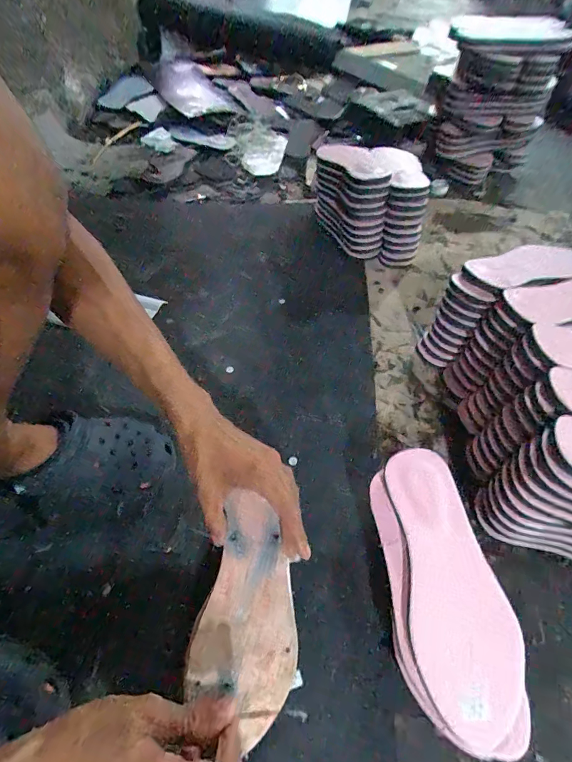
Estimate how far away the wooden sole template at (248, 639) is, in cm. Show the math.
Endpoints: (236, 490), (245, 755)
Actual size ≈ 25.4 cm
Apparent size = √((245 − 236)² + (755 − 490)²) = 265 px
Focal length ≈ 380 px
Depth = focal length × actual size ÷ apparent size = 380 × 25.4 ÷ 265 = 36.4 cm
